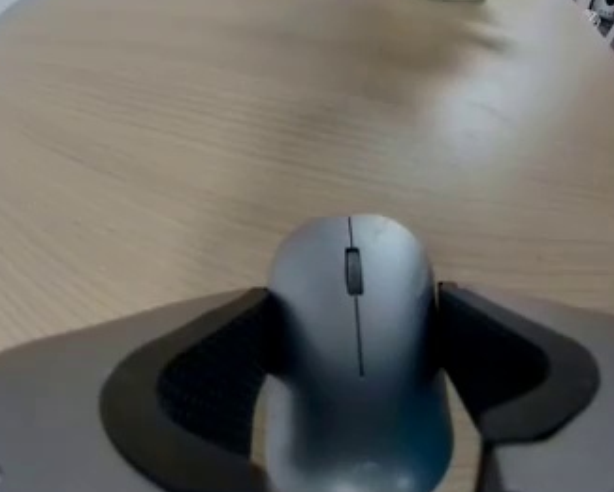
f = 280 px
Query: Where along the depth axis is point (228,153), counting from the camera? Measure in centimetres. Number only.
Result: 15.1
Query: In the actual world, point (228,153) is how far from point (366,181)? Measure in centimetres. Number only.
Result: 7.8
Query: Compute the depth of point (208,2) in camera coordinates. Measure in centimetres. Number only.
Result: 20.4
Query: Please determine how far apart point (402,204) and point (366,114) are. Measure in centimetres. Number only.
Result: 6.3
Query: how far away is point (402,204) from the camera in this shot
Measure in centimetres. Number only.
Result: 13.3
Query: What is the depth value of point (462,246)? Measure in centimetres. Number only.
Result: 12.5
Query: So how far away from us is point (366,114) in this picture? Measure in centimetres. Number only.
Result: 15.3
Query: how far away is point (366,181) from the camera in this shot
Measure in centimetres. Number only.
Result: 13.9
